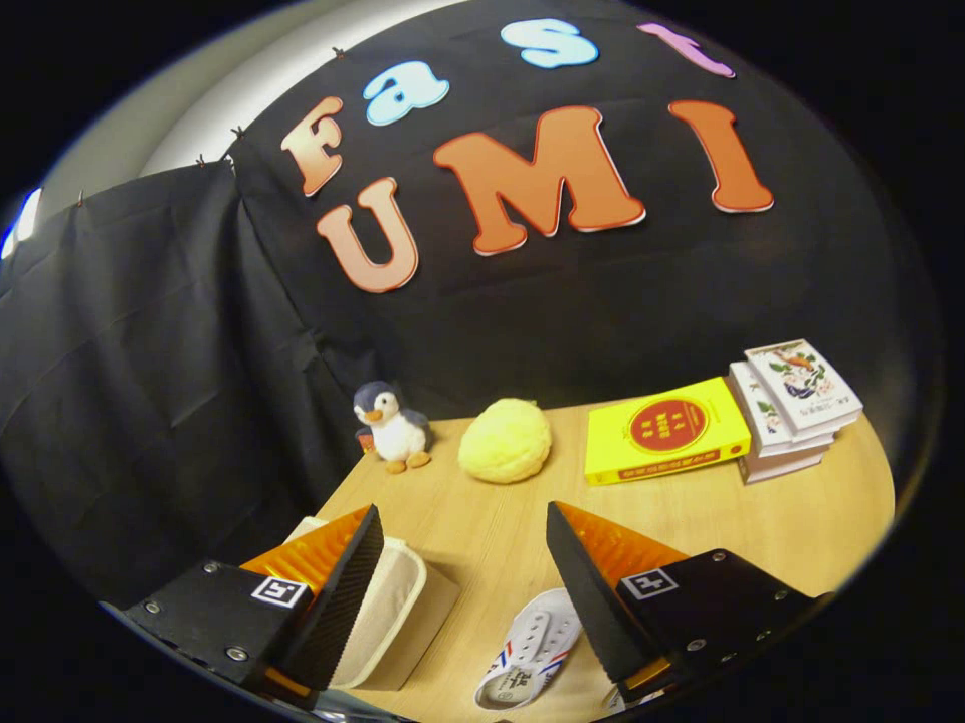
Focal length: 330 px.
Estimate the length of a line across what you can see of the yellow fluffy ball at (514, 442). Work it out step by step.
Real span ≈ 15.5 cm
Edge pixels: (464, 433), (551, 449)
Span in the image = √((551 - 464)² + (449 - 433)²) = 88 px
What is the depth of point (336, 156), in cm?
61.6
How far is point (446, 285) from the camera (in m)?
0.742
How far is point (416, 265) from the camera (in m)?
0.742
